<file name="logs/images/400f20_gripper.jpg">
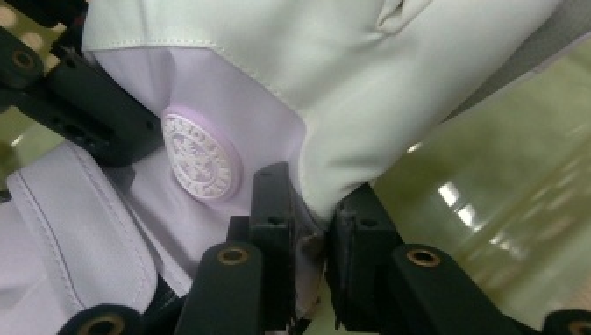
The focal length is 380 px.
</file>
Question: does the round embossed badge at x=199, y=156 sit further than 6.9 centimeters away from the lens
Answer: yes

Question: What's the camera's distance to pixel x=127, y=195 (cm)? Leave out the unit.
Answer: 10.5

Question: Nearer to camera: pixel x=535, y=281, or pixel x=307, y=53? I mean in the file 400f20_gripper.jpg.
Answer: pixel x=307, y=53

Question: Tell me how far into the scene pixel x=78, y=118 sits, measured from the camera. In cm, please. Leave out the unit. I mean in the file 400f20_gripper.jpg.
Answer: 9.8

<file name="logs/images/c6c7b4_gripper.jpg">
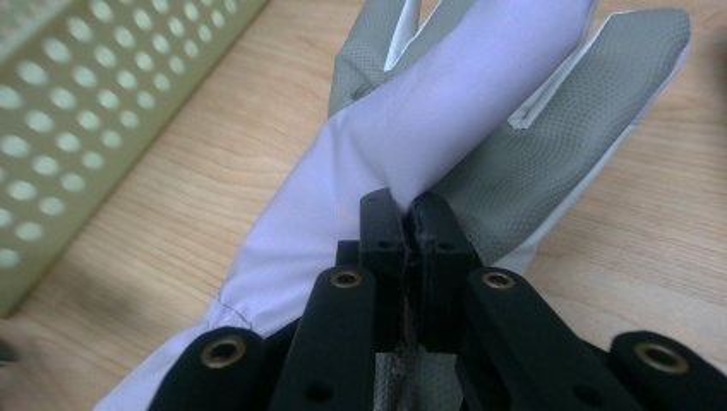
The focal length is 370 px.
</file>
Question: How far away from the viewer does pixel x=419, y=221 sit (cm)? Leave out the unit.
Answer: 8.4

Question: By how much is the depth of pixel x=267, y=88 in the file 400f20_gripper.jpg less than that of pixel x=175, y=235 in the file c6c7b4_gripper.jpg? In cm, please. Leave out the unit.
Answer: 10.5

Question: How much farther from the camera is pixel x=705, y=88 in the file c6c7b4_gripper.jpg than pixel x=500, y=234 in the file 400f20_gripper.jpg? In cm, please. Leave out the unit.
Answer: 2.4

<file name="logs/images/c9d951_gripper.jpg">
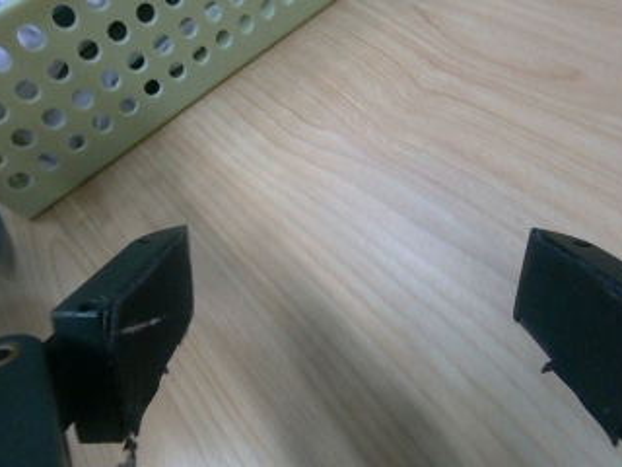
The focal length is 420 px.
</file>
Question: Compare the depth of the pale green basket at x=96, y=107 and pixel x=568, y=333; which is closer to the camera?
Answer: pixel x=568, y=333

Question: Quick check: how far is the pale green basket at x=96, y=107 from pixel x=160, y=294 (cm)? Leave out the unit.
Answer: 15.1

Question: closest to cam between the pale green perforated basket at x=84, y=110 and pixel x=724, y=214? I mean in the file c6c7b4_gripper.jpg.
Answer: pixel x=724, y=214

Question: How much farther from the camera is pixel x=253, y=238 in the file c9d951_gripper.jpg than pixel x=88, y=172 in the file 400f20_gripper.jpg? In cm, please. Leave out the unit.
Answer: 7.1

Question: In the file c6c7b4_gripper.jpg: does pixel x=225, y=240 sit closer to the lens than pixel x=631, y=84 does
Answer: no

